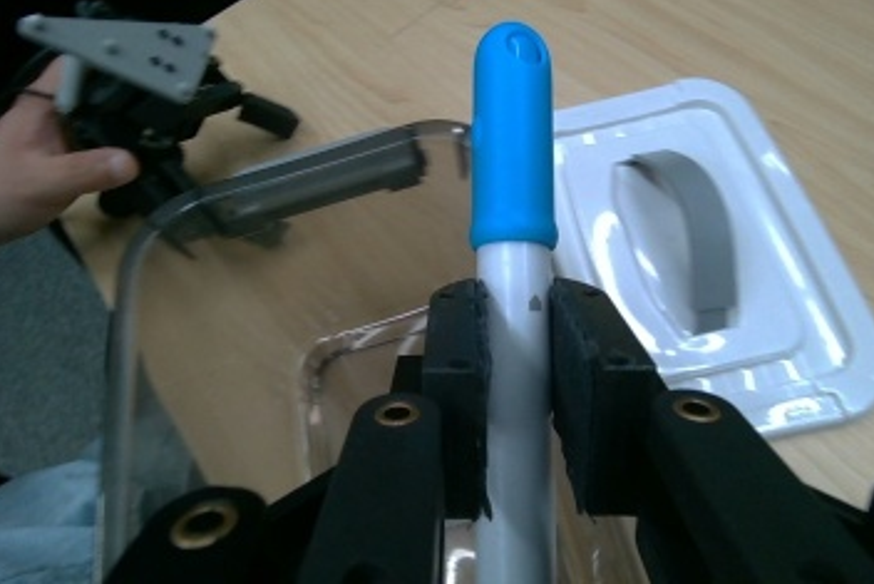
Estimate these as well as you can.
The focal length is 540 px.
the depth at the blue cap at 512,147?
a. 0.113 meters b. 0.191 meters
a.
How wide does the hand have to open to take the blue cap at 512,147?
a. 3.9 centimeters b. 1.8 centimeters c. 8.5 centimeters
b.
